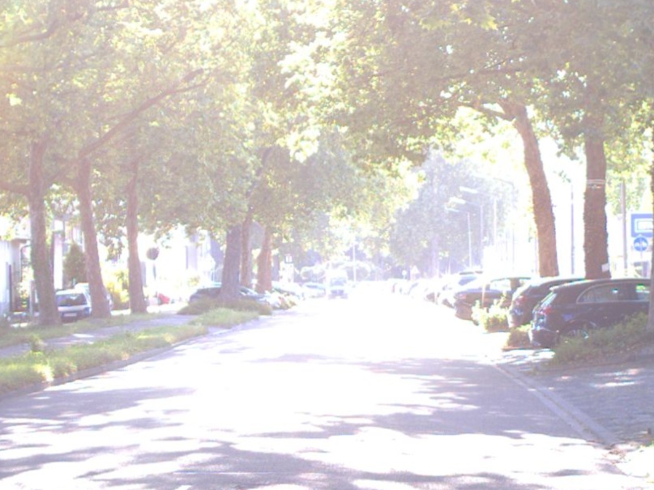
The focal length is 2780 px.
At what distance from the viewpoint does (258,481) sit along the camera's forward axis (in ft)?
69.4

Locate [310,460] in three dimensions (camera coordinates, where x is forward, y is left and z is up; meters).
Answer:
(23.85, 0.14, -1.84)

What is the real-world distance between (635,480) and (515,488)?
5.30 feet

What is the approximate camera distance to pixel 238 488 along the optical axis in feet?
66.7

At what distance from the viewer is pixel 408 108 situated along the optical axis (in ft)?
201

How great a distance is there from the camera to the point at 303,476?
22.0m

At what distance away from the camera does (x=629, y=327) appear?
46.0m

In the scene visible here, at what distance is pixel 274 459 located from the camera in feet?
78.4

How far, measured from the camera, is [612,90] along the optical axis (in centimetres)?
5174

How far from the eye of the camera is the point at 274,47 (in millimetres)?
73849

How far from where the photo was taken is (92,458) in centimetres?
2443

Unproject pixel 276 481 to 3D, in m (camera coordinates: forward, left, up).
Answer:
(21.20, 0.38, -1.80)

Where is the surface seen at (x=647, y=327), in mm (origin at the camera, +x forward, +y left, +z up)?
(45876, -5307, -1361)

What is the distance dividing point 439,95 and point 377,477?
43.0m
